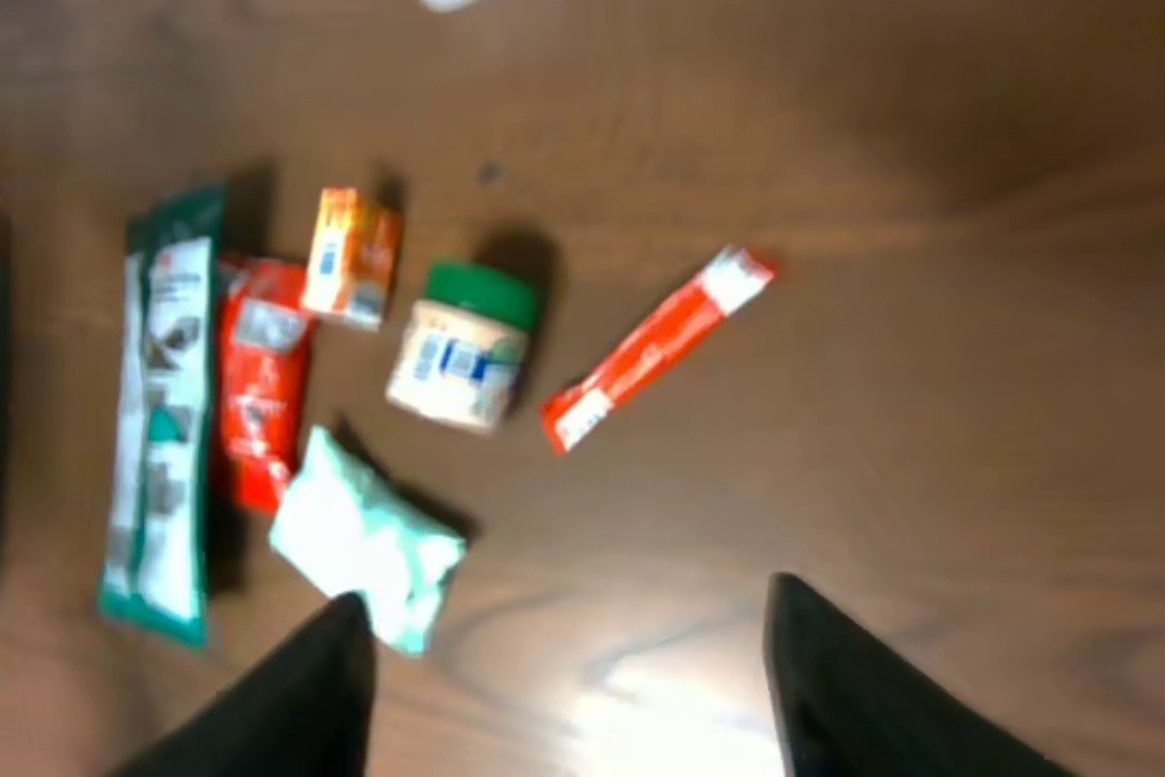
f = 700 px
For the stick sachet, the width is 0.03m.
From one end to the other, the stick sachet is roughly 0.15m.
The stick sachet sits 0.38m from the camera.
